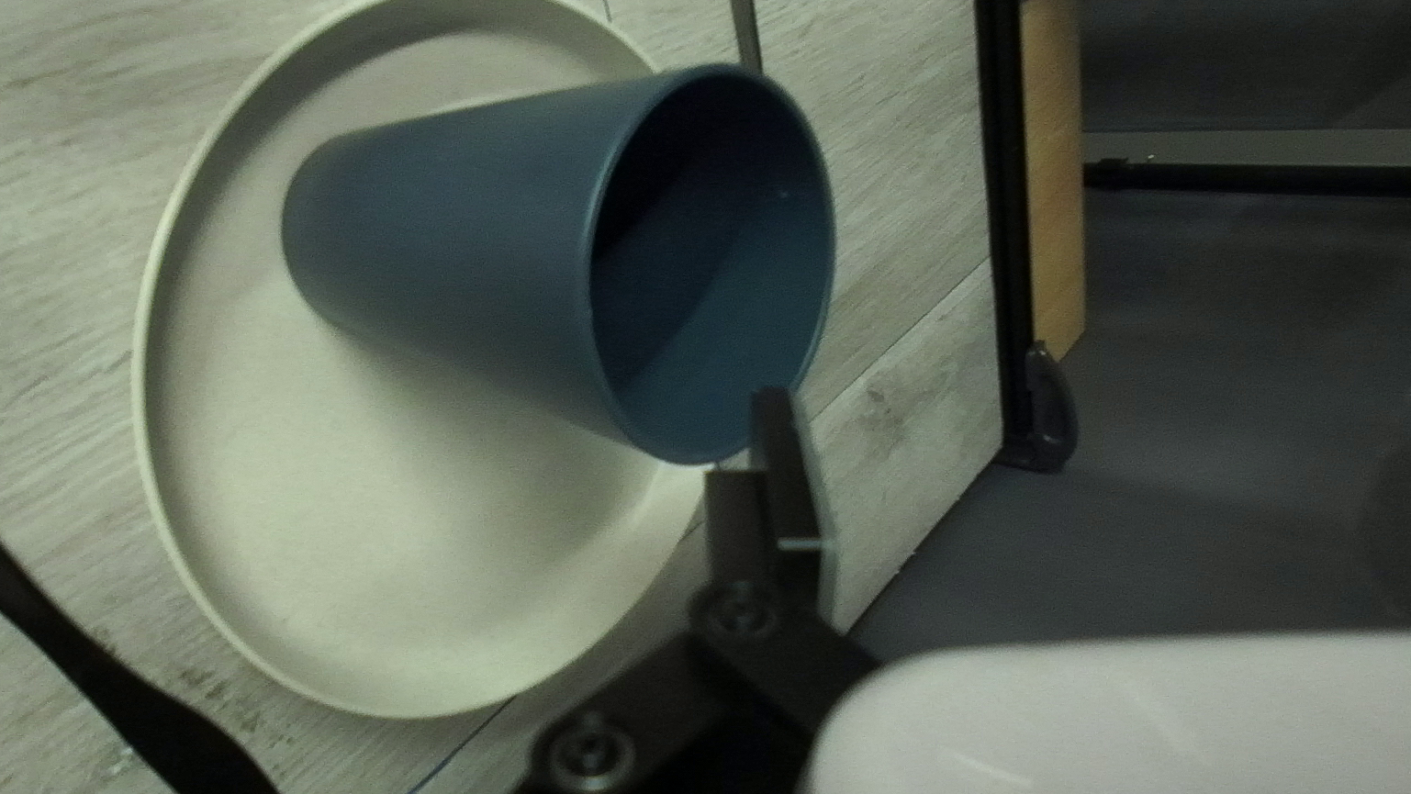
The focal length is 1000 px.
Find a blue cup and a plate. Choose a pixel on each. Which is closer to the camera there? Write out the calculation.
Blue cup: pixel (573, 235), depth ≈ 19.5 cm
Plate: pixel (419, 538), depth ≈ 35.6 cm
Comparison: 19.5 < 35.6
Answer: blue cup
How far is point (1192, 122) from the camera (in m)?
0.877
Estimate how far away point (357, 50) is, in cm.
30.1
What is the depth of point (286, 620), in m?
0.322
